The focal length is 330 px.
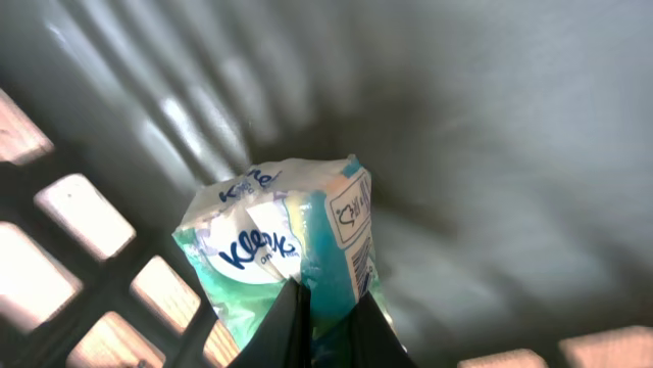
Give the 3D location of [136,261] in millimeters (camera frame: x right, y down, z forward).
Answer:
(-63, 25, 109)

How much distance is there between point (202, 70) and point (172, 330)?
0.279 feet

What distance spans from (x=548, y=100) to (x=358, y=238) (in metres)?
0.067

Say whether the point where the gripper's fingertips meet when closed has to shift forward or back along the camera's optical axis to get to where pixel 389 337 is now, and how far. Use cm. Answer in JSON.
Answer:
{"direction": "back", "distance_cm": 3.1}

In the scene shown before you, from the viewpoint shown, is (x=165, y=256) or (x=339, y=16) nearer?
(x=339, y=16)

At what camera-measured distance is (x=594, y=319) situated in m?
0.127

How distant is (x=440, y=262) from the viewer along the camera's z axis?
124mm

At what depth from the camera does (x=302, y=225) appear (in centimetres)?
7.3

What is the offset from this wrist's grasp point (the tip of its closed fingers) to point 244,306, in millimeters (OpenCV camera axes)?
(-23, 1, 0)

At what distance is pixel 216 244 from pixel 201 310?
47mm

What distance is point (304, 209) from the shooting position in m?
0.072

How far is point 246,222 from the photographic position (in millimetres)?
85

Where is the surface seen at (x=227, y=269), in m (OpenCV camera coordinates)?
(-0.028, 0.023, 0.092)

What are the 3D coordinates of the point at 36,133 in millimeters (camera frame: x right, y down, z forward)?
(-87, -15, 98)

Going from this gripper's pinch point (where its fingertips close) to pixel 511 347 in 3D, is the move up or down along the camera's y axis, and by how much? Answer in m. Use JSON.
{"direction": "down", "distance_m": 0.035}

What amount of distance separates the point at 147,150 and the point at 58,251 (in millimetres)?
40

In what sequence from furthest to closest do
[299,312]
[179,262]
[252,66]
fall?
[179,262], [252,66], [299,312]

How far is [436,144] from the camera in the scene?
103 mm

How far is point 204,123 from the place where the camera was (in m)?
0.109

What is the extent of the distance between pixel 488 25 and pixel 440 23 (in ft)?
0.040

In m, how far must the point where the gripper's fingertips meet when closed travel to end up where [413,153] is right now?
0.053

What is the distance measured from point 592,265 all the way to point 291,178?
11.2 cm

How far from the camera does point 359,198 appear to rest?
0.081 meters

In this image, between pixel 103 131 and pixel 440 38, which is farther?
pixel 103 131

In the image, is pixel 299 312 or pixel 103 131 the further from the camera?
pixel 103 131

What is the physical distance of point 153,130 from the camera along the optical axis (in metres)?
0.111

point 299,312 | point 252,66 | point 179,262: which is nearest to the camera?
point 299,312
